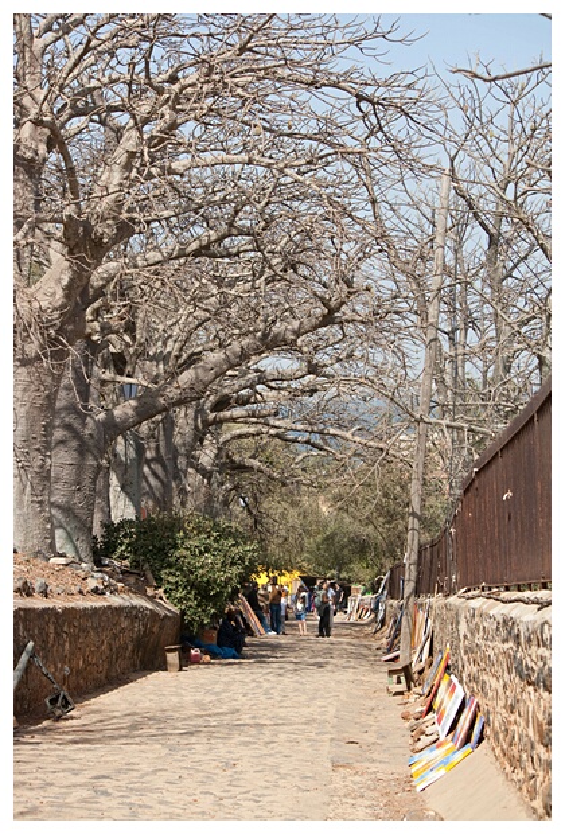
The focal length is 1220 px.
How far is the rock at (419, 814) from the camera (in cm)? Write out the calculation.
Opposite edges: (401, 819), (442, 818)
Actual size ~ 26.4 cm
Size in pixels = sqrt((442 - 401)**2 + (819 - 818)**2) = 41 px
Distance = focal length * actual size / size in pixels = 1220 * 26.4 / 41 = 785.6 cm
